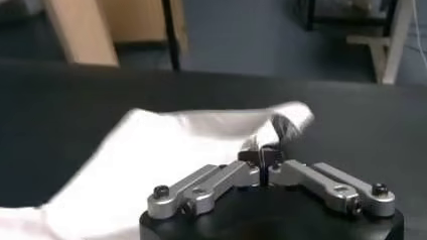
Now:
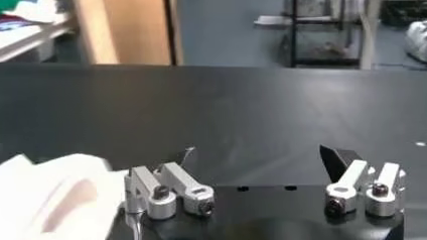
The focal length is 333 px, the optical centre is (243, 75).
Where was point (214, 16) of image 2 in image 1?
out of view
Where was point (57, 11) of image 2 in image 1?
out of view
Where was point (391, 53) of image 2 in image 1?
[422, 11]
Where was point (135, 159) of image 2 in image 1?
out of view
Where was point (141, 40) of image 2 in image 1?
out of view
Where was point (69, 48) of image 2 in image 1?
hidden
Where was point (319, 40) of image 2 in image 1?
out of view
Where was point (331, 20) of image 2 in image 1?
out of view
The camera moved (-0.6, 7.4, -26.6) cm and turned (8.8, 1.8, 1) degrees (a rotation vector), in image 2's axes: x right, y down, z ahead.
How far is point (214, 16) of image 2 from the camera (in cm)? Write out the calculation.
Match in image 1: out of view, so can't triangulate
Depth ≈ 402.8 cm
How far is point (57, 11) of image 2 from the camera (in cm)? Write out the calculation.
Match in image 1: out of view, so can't triangulate
Depth ≈ 110.2 cm
